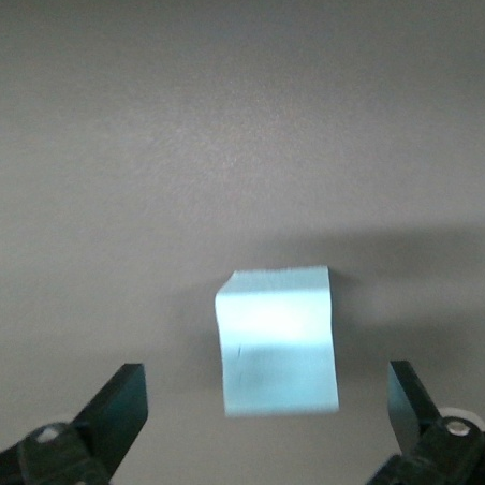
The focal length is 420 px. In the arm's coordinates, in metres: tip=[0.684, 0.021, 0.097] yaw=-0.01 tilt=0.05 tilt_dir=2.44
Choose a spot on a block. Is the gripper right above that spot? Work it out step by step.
Block: at (277, 340)
Going straight down, the gripper lands at: (277, 354)
Gap right in the picture ≈ 0.000 m
Gap up in the picture ≈ 0.007 m
Picture right, in the arm's axes = (cos(yaw), sin(yaw)) = (cos(-0.01), sin(-0.01)) = (1.000, -0.010)
Picture up, in the arm's axes = (-sin(yaw), cos(yaw)) = (0.010, 1.000)
Move = gap right * picture right + gap up * picture up = 0.000 * (1.000, -0.010) + 0.007 * (0.010, 1.000) = (0.000, 0.007) m
Goal = tip + move = (0.684, 0.021) + (0.000, 0.007) = (0.684, 0.028) m
Distance to move = sqrt(0.000^2 + 0.007^2) = 0.007 m
Lined up (within 0.02 m)? 0.007 < 0.02, so yes
